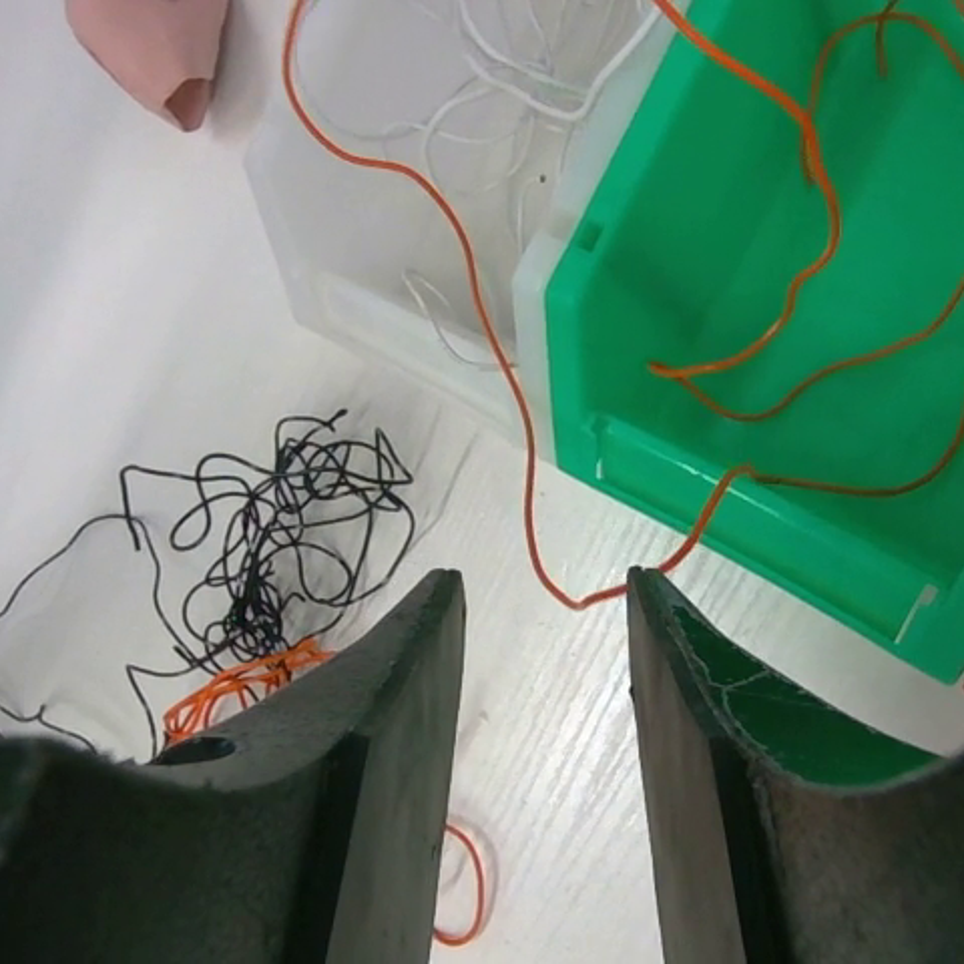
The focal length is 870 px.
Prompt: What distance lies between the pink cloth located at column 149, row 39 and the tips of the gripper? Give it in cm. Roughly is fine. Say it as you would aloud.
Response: Thirty-three centimetres

